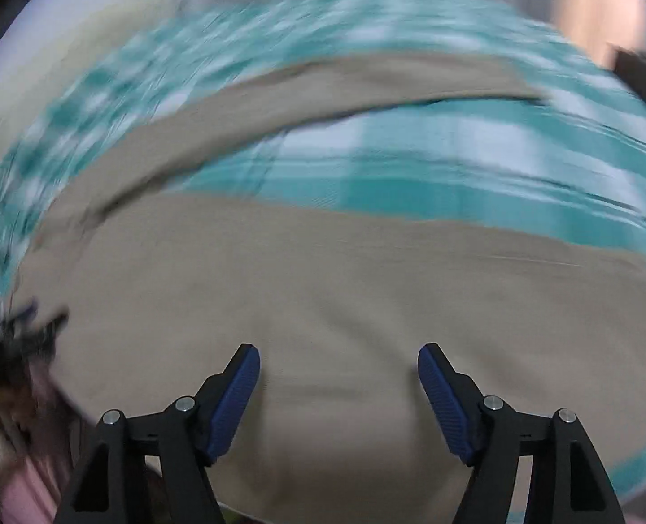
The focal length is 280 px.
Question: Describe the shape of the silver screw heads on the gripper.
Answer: round

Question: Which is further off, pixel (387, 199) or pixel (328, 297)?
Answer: Pixel (387, 199) is the farther one.

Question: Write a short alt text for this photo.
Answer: A black two-fingered gripper with blue pads hovers over beige fabric lying on a teal and white checked cloth.

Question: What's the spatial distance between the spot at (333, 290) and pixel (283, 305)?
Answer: Best guess: 0.030 m.

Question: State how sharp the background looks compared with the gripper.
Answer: blurrier than the gripper

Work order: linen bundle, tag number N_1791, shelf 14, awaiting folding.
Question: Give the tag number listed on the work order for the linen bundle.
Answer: N_1791

